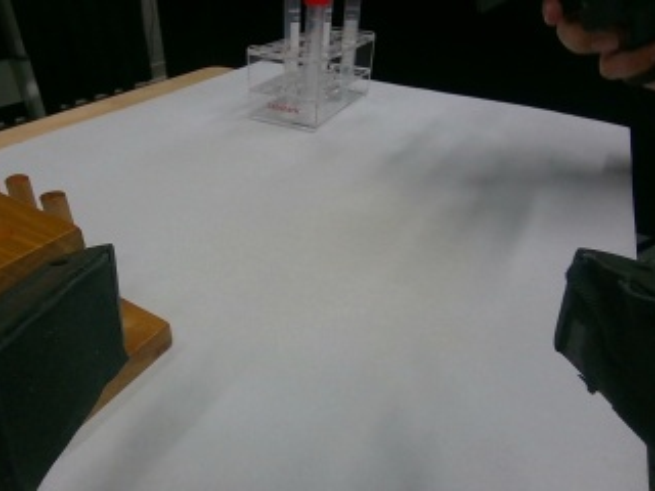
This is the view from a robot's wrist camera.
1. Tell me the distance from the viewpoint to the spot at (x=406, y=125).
It's 48.9cm away.
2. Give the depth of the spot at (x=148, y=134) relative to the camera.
Its depth is about 43.3cm.
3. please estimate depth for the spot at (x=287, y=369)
It's 20.9cm away.
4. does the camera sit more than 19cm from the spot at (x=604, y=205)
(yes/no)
Yes
